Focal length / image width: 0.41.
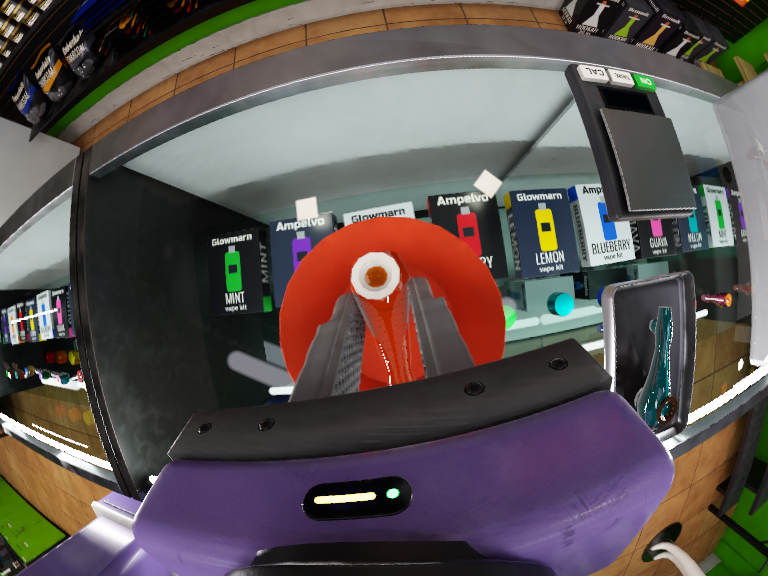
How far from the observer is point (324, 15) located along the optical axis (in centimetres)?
116.5

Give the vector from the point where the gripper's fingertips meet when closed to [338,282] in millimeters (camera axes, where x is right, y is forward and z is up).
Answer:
(-33, 34, 13)

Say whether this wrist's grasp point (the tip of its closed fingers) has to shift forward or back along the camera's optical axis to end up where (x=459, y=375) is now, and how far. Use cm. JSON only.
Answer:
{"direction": "back", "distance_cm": 11.4}

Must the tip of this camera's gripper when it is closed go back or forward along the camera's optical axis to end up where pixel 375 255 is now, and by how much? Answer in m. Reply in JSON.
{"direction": "back", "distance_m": 0.019}

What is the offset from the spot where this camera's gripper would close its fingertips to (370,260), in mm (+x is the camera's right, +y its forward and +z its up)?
(-8, -19, 24)

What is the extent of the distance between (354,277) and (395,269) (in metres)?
0.022

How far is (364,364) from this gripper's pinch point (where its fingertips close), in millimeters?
66

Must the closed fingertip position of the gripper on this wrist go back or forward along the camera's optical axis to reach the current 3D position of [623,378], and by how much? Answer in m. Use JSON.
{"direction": "forward", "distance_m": 0.027}

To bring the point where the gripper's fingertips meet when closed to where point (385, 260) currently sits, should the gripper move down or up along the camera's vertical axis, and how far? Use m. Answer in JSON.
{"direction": "up", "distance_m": 0.024}

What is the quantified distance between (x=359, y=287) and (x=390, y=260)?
0.070 ft

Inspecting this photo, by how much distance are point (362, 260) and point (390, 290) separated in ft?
0.074

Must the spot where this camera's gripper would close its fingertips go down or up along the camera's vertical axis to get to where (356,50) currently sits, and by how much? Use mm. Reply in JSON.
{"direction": "up", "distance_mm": 222}

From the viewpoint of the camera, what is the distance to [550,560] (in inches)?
1.26

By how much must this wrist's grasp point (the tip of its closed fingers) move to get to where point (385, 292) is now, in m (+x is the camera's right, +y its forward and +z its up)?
(0.000, -0.025, 0.007)

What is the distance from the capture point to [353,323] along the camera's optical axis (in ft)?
0.502

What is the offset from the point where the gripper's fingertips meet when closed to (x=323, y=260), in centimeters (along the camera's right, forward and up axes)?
(-3.9, 1.2, 2.7)

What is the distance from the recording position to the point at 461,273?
198 millimetres

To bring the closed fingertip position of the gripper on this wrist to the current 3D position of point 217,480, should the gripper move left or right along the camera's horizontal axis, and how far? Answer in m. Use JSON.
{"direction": "left", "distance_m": 0.036}

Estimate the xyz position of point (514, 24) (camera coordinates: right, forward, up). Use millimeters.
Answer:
(669, 1123, 1350)

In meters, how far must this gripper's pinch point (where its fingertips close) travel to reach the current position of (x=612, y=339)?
0.180
